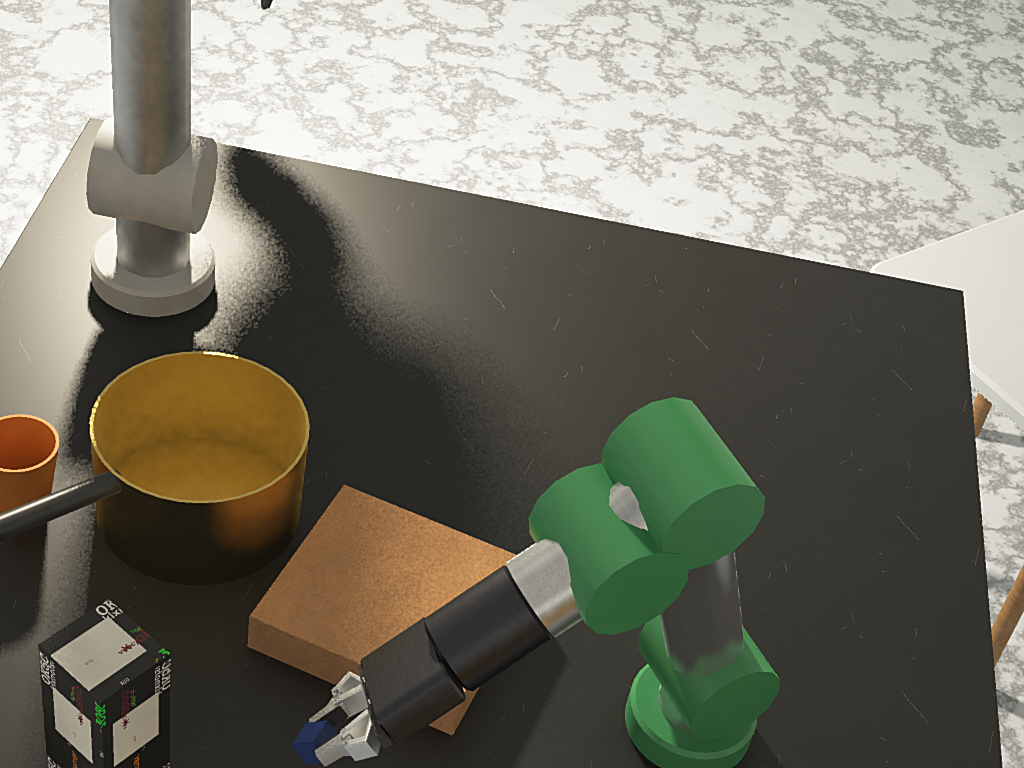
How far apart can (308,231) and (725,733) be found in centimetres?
82.0

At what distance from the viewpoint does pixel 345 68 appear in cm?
337.2

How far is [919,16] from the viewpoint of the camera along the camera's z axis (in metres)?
3.84

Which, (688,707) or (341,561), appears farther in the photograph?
(341,561)

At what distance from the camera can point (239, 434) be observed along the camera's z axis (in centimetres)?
173.3

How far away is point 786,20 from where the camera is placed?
3745mm

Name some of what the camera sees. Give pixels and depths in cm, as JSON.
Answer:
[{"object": "cup", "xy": [25, 453], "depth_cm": 165.0}, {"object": "pot", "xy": [190, 454], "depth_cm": 172.2}]

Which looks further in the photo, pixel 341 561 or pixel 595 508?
pixel 341 561

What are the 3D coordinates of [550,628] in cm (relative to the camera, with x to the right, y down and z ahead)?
(2.9, 18.2, 128.8)

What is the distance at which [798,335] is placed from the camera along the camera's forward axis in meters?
2.00

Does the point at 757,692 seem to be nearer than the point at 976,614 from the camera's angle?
Yes

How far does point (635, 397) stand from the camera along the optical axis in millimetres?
1880

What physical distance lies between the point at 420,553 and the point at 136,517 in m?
0.26

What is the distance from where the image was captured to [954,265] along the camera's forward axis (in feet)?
7.82

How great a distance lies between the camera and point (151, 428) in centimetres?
170.8

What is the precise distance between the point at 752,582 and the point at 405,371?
438 mm

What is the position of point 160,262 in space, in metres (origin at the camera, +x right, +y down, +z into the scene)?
(-0.376, -0.130, 1.851)

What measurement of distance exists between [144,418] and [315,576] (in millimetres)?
257
